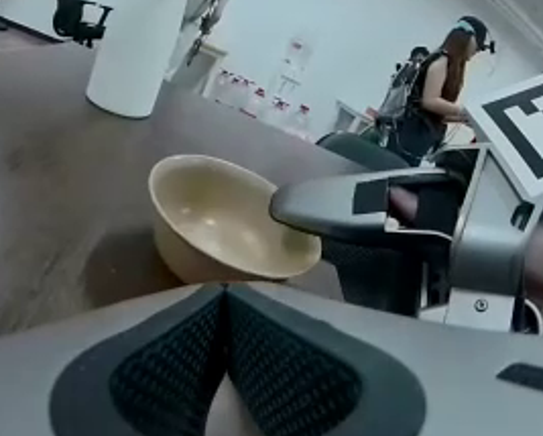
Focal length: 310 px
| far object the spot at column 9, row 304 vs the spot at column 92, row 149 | the spot at column 92, row 149 |
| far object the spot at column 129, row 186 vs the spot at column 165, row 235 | the spot at column 129, row 186 |
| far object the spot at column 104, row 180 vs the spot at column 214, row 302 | the spot at column 104, row 180 |
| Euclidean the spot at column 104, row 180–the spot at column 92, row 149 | 1.8 inches |
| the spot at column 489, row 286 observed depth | 4.6 inches |
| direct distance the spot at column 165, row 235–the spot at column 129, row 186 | 4.0 inches |
